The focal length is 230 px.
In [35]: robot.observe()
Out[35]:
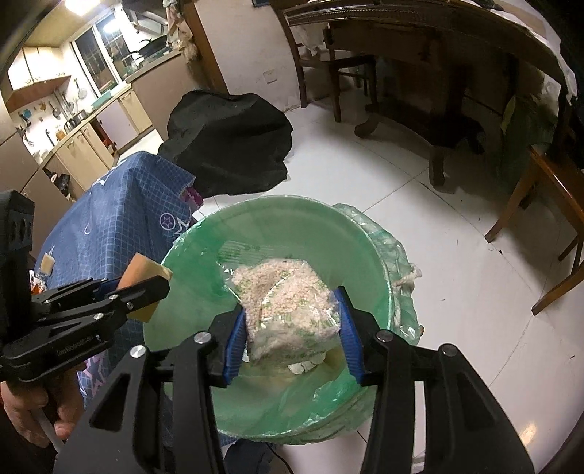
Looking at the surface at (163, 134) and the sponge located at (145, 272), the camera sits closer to the sponge located at (145, 272).
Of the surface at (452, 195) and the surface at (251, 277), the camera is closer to the surface at (251, 277).
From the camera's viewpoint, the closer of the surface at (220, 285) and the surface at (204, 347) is the surface at (204, 347).
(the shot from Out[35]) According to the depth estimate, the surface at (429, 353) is 2.6 inches from the camera.
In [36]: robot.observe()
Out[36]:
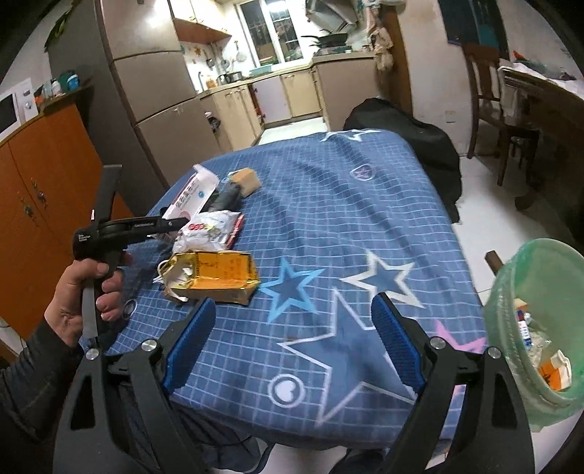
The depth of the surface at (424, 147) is 37.5 inches.
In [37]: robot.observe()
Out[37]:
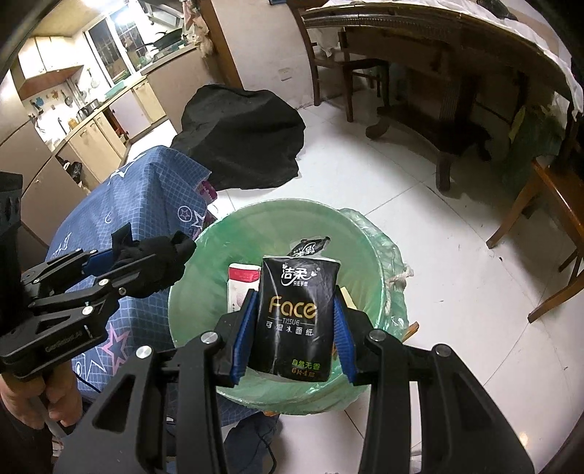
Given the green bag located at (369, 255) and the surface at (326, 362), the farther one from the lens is the green bag located at (369, 255).
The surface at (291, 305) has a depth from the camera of 4.1 inches.
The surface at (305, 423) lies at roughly 19.6 inches from the camera.
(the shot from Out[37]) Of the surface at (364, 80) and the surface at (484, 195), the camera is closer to the surface at (484, 195).
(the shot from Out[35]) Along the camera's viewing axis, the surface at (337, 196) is 35.3 inches out.
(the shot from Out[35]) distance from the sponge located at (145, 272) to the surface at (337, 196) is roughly 32.8 inches
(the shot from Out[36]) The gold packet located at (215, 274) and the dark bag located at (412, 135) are 47.3 inches apart.
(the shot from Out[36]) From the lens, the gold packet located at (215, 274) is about 8.9 inches away.
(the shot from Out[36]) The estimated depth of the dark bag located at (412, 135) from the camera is 38.6 inches.
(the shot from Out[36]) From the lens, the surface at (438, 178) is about 38.8 inches away.
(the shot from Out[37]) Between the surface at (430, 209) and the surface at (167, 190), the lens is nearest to the surface at (167, 190).
